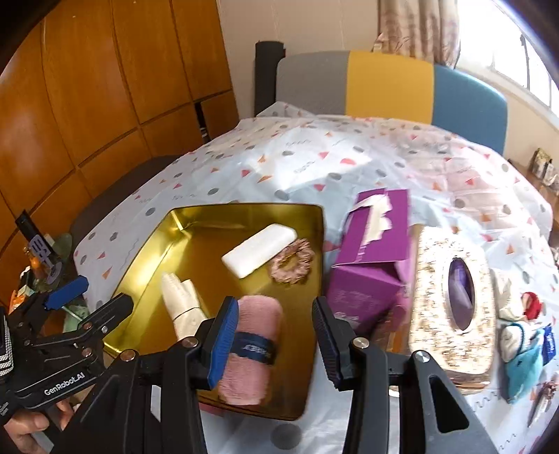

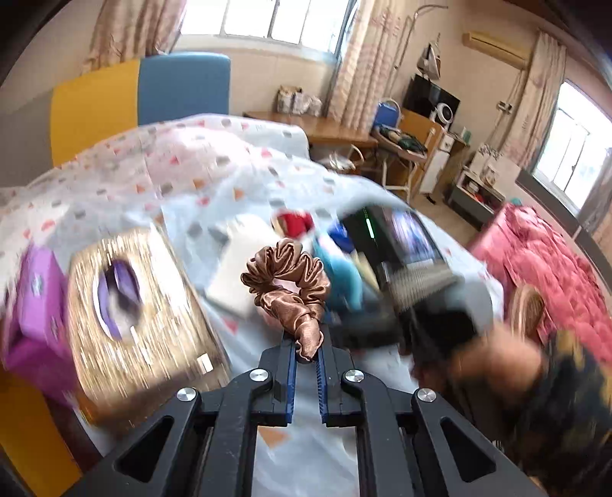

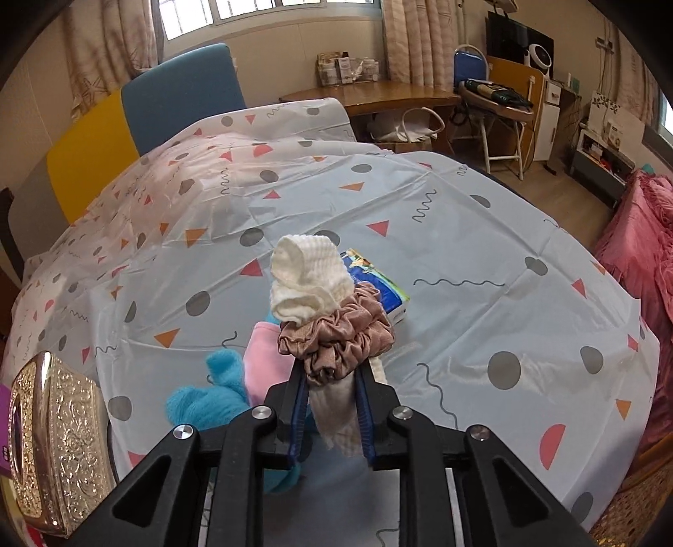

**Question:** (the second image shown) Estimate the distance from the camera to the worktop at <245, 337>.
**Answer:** 25.0 centimeters

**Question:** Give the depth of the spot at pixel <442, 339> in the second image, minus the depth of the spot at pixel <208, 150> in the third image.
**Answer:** -29.3 centimeters

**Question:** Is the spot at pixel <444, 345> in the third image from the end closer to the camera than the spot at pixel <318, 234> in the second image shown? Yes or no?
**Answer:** yes

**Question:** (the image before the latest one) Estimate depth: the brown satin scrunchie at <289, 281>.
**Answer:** 13.0 centimeters

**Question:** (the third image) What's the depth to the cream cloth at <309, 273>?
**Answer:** 10.4 centimeters

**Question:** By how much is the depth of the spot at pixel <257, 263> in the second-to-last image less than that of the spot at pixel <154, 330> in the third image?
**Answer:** 11.1 centimeters

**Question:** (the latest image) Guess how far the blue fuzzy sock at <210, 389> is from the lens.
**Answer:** 13.5 centimeters

